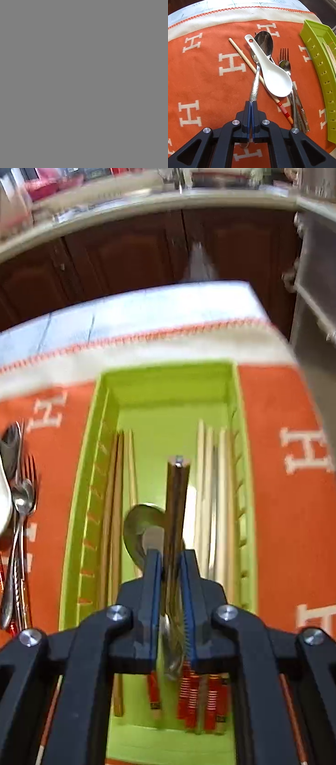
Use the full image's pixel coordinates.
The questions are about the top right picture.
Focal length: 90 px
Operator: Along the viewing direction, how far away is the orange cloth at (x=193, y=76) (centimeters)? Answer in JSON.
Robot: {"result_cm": 14.7}
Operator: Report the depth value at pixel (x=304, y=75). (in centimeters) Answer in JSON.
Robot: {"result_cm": 16.9}
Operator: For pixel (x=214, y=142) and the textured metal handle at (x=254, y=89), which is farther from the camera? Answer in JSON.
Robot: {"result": "textured metal handle at (x=254, y=89)"}
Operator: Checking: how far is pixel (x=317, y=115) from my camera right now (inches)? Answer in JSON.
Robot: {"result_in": 5.9}
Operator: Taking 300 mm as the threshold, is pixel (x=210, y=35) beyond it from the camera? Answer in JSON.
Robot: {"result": false}
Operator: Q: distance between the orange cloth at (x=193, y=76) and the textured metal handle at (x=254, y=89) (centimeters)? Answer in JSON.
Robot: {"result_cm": 11.2}
